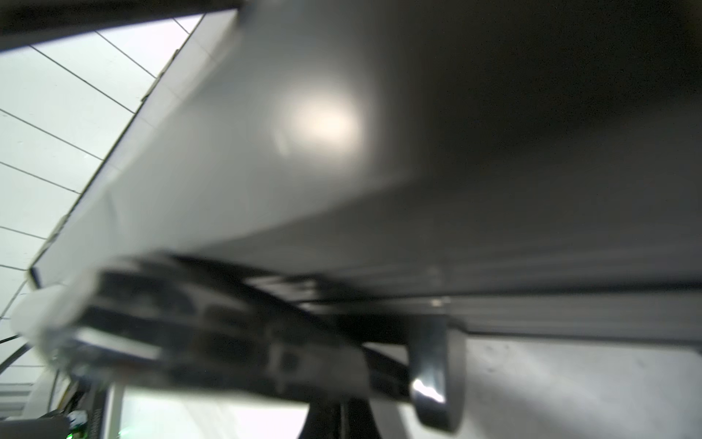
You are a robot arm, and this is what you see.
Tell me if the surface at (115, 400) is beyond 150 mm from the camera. Yes
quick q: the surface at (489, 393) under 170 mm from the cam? Yes
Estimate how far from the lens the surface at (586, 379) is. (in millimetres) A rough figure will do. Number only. 66
